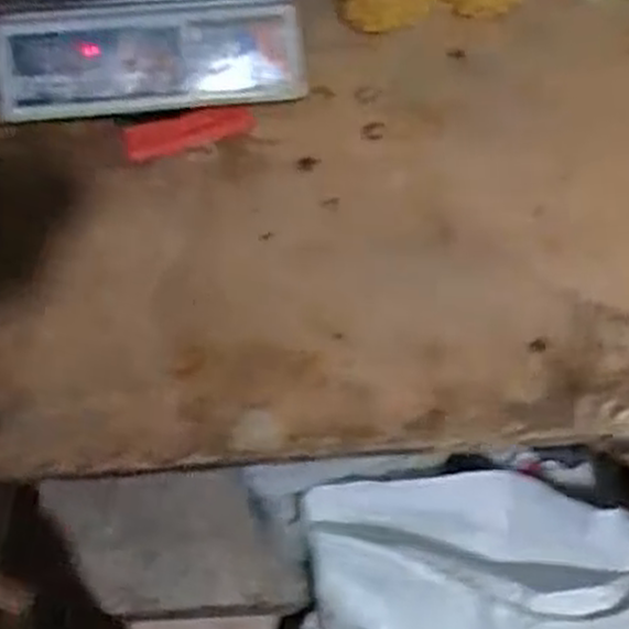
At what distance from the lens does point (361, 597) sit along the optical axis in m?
1.104

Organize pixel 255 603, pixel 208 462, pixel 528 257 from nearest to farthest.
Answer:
pixel 208 462
pixel 528 257
pixel 255 603

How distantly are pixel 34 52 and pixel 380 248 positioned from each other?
16.78 inches

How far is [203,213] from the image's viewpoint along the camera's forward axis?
3.032ft

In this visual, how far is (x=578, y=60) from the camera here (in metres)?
1.090

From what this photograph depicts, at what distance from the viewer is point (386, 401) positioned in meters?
0.783

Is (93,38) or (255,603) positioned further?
(255,603)

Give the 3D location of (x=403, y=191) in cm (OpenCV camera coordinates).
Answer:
(9.5, -13.2, 93.2)

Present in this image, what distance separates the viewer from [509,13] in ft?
3.534

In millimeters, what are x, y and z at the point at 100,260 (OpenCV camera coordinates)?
(-221, -56, 893)

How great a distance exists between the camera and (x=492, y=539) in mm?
1131

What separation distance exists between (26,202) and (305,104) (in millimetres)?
321

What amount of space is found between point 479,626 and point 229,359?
18.23 inches

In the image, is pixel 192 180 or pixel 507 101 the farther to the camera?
pixel 507 101

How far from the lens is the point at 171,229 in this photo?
3.002 feet

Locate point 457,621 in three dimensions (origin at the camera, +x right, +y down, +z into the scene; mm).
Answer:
(165, 355, 1042)

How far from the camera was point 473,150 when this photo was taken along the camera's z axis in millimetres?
967

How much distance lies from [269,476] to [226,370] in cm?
23.2

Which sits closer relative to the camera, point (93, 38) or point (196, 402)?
point (196, 402)

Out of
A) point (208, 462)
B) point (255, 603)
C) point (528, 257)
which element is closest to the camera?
point (208, 462)

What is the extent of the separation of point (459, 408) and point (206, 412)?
0.220 m

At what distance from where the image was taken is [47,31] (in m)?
0.904

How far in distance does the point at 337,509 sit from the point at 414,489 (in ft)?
0.353
